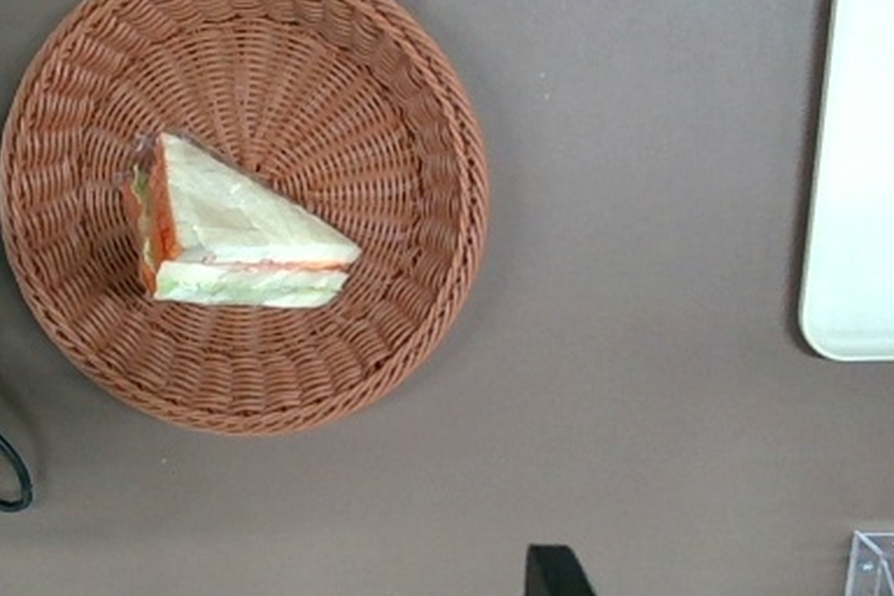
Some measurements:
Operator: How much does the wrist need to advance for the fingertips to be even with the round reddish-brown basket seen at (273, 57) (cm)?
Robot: 41.7 cm
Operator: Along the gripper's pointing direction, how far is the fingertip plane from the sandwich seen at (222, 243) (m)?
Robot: 0.327 m
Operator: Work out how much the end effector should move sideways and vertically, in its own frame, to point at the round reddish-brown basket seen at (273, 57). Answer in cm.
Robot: Left 2.3 cm, then up 11.5 cm
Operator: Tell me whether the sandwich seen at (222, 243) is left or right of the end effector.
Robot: Left
